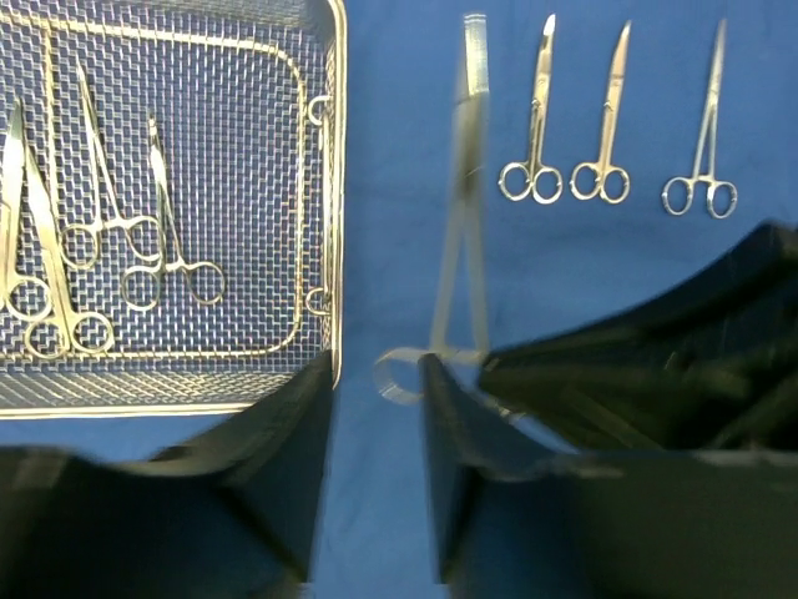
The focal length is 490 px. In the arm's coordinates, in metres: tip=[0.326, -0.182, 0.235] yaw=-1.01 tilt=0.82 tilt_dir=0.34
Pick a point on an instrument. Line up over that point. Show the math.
Instrument: at (713, 94)
Where the gripper would land: (334, 310)
Offset right in the picture ≈ 0.316 m
Offset up in the picture ≈ 0.167 m
Picture right, in the arm's axes = (cos(yaw), sin(yaw)) = (cos(-1.01), sin(-1.01)) = (0.532, -0.847)
Picture up, in the arm's axes = (-sin(yaw), cos(yaw)) = (0.847, 0.532)
Move = offset right × picture right + offset up × picture up = 0.316 × (0.532, -0.847) + 0.167 × (0.847, 0.532) = (0.310, -0.179) m
New position = tip + move = (0.326, -0.182) + (0.310, -0.179) = (0.636, -0.361) m
Distance to move = √(0.310² + (-0.179)²) = 0.358 m
Lined up before moving (within 0.02 m)? 0.358 ≥ 0.02, so no
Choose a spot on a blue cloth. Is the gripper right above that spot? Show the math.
Blue cloth: at (569, 262)
Where the gripper would land: (334, 310)
Offset right in the picture ≈ 0.194 m
Offset up in the picture ≈ 0.028 m
Picture right, in the arm's axes = (cos(yaw), sin(yaw)) = (cos(-1.01), sin(-1.01)) = (0.532, -0.847)
Picture up, in the arm's axes = (-sin(yaw), cos(yaw)) = (0.847, 0.532)
Move = offset right × picture right + offset up × picture up = 0.194 × (0.532, -0.847) + 0.028 × (0.847, 0.532) = (0.127, -0.149) m
New position = tip + move = (0.326, -0.182) + (0.127, -0.149) = (0.453, -0.331) m
Distance to move = √(0.127² + (-0.149)²) = 0.196 m
Lined up (within 0.02 m)? 0.196 ≥ 0.02, so no
